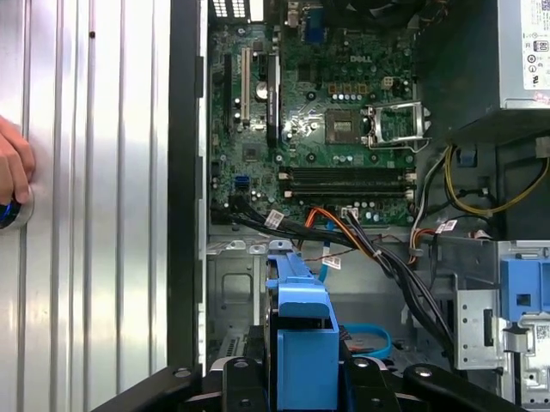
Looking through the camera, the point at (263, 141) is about 16.0 inches away.
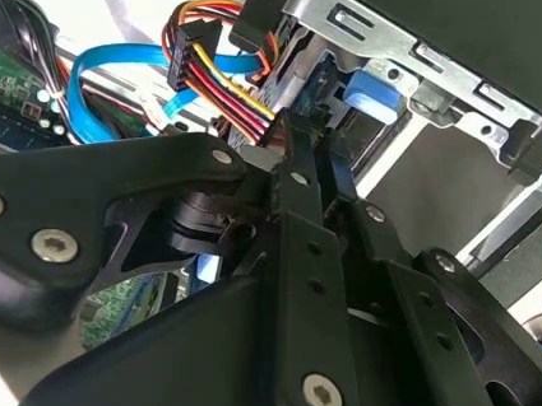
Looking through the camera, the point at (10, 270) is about 2.6 inches away.
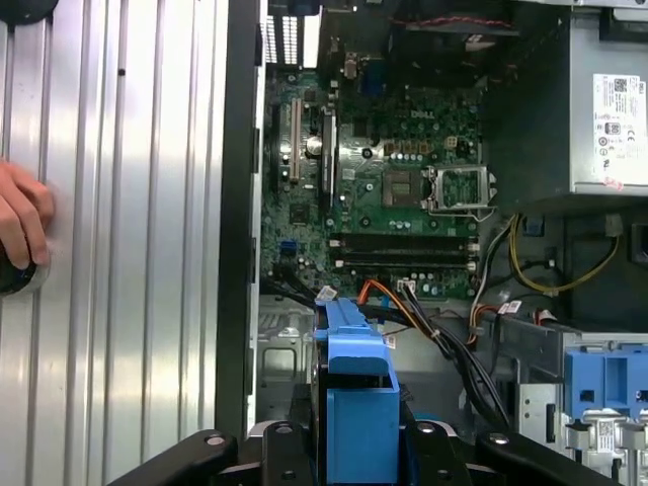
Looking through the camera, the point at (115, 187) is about 17.3 inches away.
